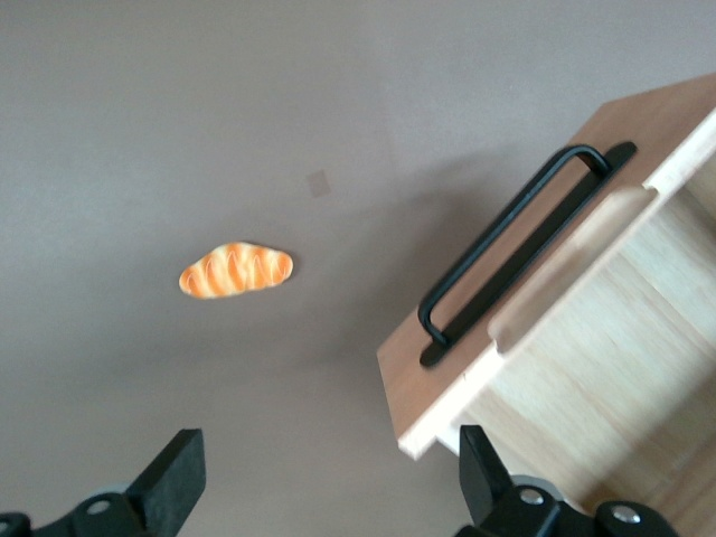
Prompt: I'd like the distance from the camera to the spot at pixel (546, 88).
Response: 20.5 in

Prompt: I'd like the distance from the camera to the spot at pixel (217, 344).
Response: 22.2 in

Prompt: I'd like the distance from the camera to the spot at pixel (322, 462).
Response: 24.2 in

